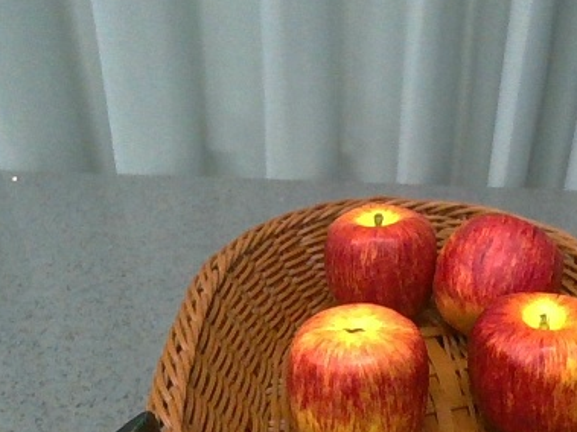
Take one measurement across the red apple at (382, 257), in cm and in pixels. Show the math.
True size ≈ 6.4 cm
Edge pixels: (325, 246), (434, 268)
Size in pixels = sqrt((434 - 325)^2 + (268 - 246)^2) = 111 px
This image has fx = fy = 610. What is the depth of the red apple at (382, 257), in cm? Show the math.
Depth = focal length * true size / size in pixels = 610 * 6.4 / 111 = 35.2 cm
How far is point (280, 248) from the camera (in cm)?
38.5
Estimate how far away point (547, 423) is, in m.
0.27
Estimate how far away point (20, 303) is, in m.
0.42
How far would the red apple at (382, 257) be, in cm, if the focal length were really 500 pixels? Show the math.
Depth = focal length * true size / size in pixels = 500 * 6.4 / 111 = 28.8 cm
